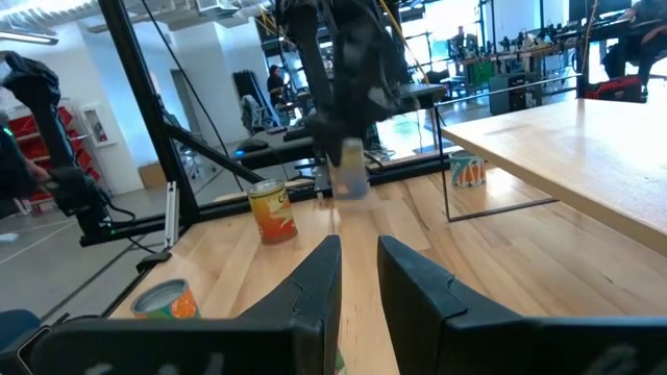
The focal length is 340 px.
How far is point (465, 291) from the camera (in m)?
0.068
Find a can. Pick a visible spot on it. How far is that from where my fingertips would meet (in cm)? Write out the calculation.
Where the fingertips would meet: pixel (363, 247), depth: about 10.9 cm
Can: pixel (267, 193), depth: about 55.8 cm
Forward = object depth - fingertip depth = 55.8 - 10.9 = 44.9 cm
Right of the fingertips: about -11.4 cm
Down from the fingertips: about -1.3 cm
Total distance = sqrt(forward^2 + right^2 + down^2) = sqrt(44.9^2 + (-11.4)^2 + (-1.3)^2) = 46.3 cm
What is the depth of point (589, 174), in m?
0.234
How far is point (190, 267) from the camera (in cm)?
57.8
